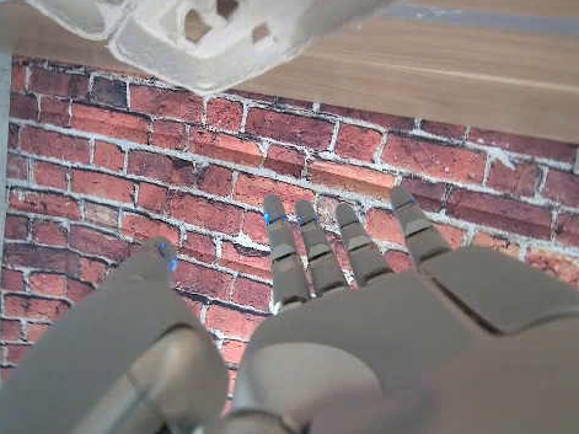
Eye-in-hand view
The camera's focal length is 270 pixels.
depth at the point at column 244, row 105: 23.5 in.
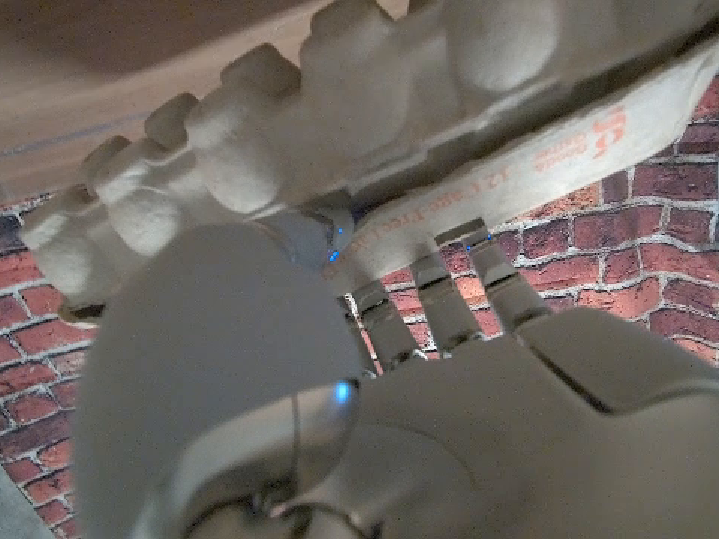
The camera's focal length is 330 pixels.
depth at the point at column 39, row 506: 33.3 in.
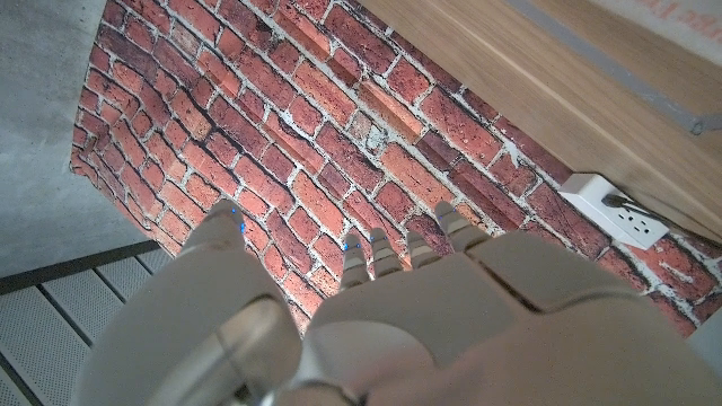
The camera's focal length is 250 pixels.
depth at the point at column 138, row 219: 31.0 in.
